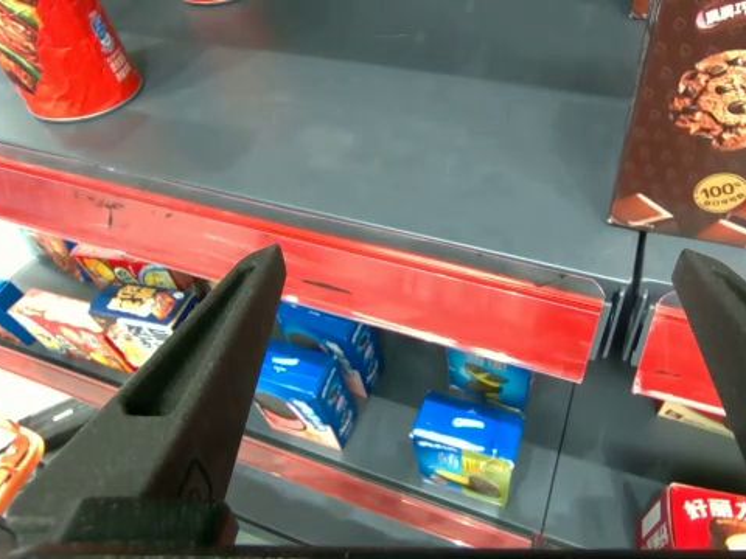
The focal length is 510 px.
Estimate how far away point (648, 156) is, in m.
0.190
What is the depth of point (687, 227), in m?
0.208
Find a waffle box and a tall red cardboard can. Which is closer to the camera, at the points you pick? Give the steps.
Waffle box: pixel (465, 434), depth ≈ 45.2 cm
Tall red cardboard can: pixel (50, 38), depth ≈ 27.0 cm
Depths: 27.0 < 45.2
Closer: tall red cardboard can
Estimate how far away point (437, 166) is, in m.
0.253
